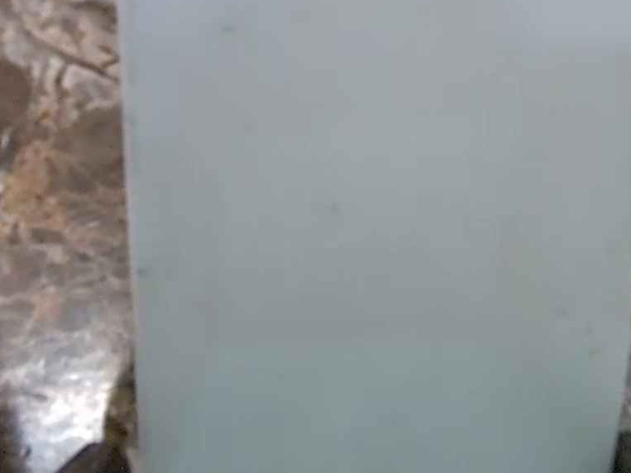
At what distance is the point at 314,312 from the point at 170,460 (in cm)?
3.1

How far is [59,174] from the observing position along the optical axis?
9.0 centimetres

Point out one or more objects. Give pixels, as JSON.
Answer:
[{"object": "light-blue phone case", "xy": [388, 131]}]

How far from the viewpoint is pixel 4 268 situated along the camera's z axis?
0.315 feet

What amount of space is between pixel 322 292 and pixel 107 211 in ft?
0.12

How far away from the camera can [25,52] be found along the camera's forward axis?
84mm

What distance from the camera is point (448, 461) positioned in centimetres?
8.9

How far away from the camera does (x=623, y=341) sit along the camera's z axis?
0.271 ft

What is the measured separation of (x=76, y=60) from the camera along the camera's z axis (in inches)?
3.29

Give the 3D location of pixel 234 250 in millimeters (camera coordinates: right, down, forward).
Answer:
(-11, 1, 81)

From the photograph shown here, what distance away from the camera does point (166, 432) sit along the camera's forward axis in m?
0.09

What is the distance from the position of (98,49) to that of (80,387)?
2.11 inches

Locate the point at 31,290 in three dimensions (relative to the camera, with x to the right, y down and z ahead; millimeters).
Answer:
(-46, 7, 97)

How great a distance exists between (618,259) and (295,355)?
0.05 metres

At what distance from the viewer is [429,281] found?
0.08 m
